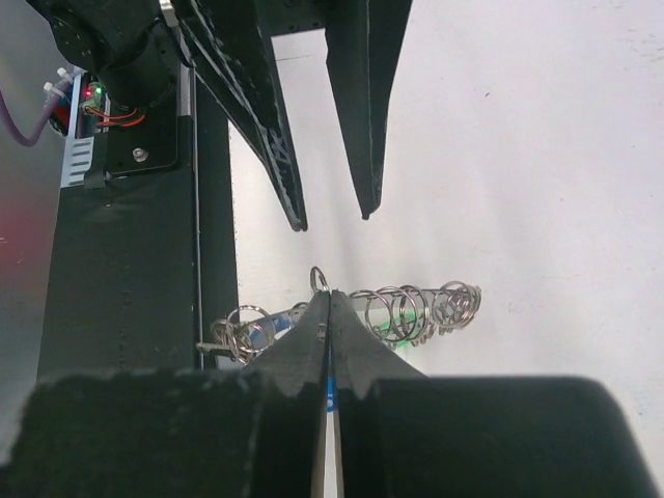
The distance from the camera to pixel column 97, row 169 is thirty-nine centimetres.
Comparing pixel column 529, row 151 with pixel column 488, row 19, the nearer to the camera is pixel column 529, row 151.
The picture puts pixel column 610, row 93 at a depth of forty-one centimetres.
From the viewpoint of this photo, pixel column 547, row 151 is thirty-nine centimetres away.
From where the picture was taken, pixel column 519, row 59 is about forty-three centimetres away.
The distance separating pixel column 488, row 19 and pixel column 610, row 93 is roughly sixteen centimetres.
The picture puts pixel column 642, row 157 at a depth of thirty-eight centimetres.
